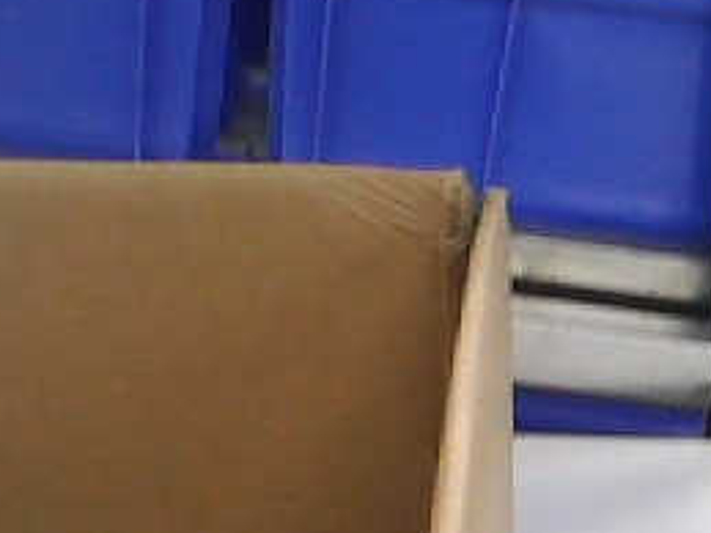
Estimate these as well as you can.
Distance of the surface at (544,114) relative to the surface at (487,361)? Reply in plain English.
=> That's roughly 16.1 inches.
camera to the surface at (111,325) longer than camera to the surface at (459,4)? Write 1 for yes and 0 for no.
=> 0
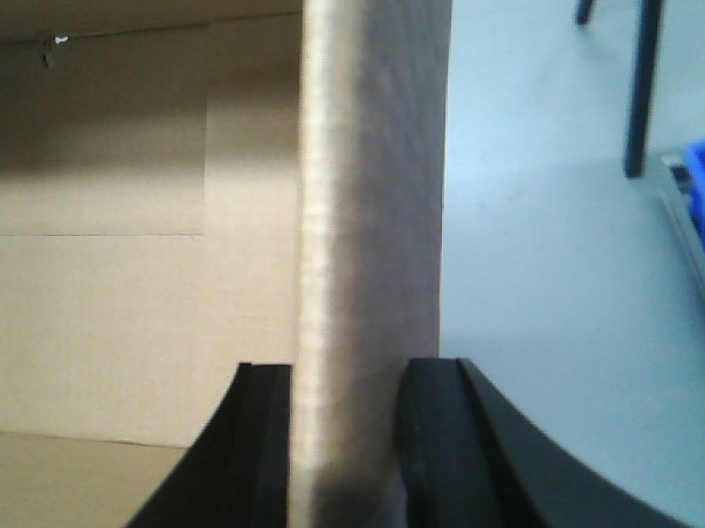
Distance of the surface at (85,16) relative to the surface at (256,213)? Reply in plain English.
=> That's roughly 5.9 inches.
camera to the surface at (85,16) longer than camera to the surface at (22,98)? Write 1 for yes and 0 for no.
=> 0
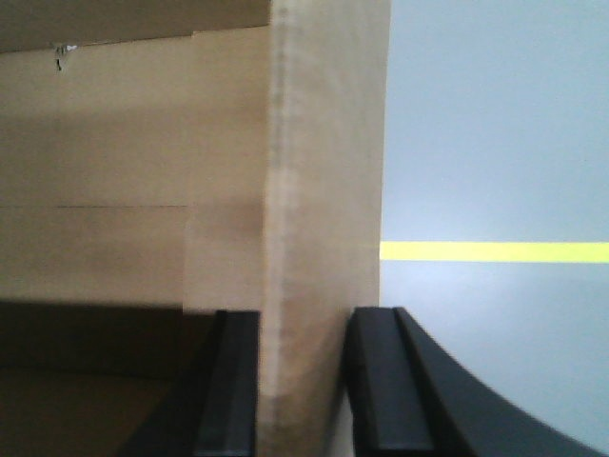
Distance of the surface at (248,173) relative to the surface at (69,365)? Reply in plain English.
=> That's roughly 7.9 inches.
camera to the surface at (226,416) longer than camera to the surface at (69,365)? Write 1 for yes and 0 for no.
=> 0
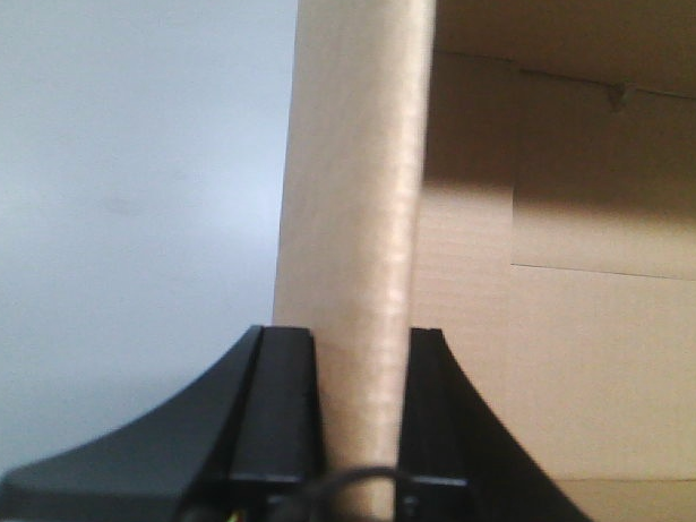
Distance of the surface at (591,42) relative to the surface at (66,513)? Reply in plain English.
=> That's roughly 12.8 inches.
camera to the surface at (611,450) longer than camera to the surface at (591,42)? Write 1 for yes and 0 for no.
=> 1
